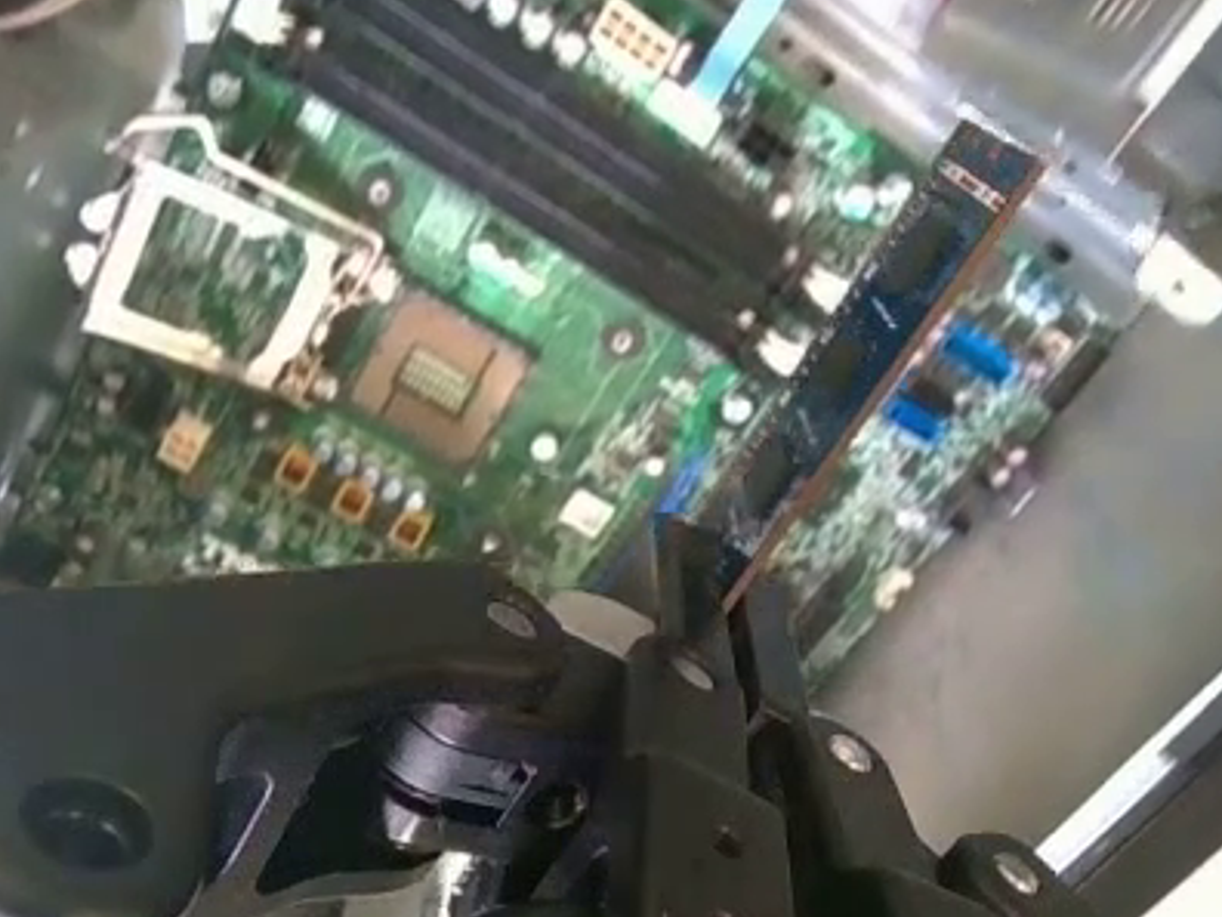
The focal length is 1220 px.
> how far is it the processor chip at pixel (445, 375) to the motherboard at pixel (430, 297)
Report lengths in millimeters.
23 millimeters
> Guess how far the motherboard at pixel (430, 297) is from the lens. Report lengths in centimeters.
33.2 centimeters
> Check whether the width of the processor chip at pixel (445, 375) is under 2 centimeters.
No
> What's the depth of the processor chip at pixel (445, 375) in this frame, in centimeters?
34.5 centimeters
